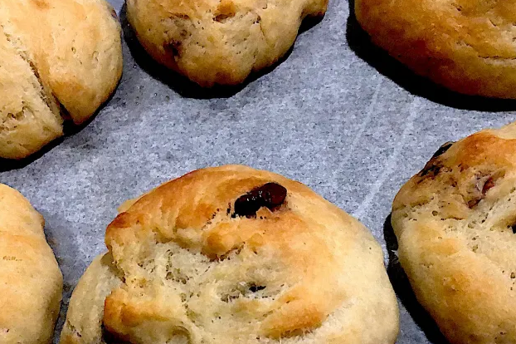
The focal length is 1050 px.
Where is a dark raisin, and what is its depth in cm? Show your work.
Location: (260, 199)
Opposite edges: (231, 215), (285, 189)
Size in pixels = √((285 − 231)² + (215 − 189)²) = 60 px
Actual size ≈ 1.3 cm
Distance from the camera = focal length × actual size ÷ size in pixels = 1050 × 1.3 ÷ 60 = 22.8 cm
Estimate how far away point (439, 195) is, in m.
0.242
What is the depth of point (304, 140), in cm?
27.9
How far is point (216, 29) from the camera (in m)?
0.272
